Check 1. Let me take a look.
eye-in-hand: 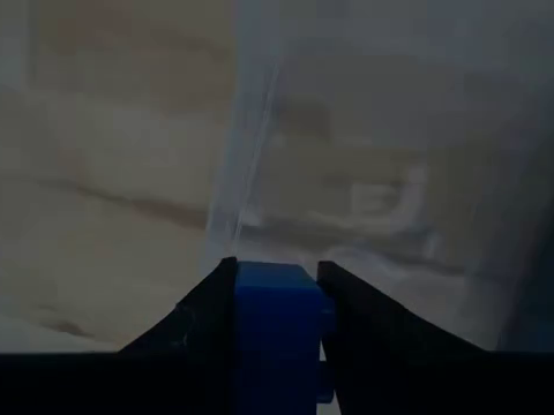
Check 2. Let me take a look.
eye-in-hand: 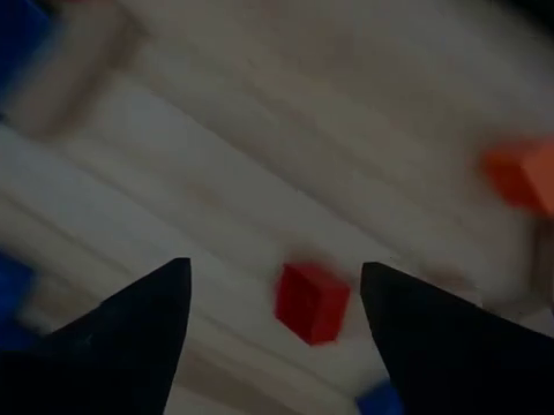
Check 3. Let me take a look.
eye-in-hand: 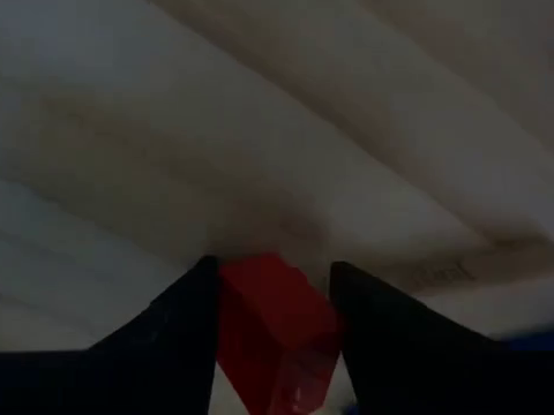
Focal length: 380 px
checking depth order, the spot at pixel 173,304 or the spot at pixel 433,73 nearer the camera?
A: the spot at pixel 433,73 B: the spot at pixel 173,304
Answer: B
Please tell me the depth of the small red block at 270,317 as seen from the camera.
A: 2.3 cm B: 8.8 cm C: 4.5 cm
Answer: B
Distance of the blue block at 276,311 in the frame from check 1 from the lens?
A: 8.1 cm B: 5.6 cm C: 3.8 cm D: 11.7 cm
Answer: A
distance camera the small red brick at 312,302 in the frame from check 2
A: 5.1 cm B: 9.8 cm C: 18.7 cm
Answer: C
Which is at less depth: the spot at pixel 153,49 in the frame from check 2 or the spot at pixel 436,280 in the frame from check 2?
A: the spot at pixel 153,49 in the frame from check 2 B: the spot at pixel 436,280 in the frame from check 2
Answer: A
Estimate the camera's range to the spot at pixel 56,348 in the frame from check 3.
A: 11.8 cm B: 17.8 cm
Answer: A
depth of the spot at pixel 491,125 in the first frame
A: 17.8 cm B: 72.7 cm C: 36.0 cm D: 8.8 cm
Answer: A
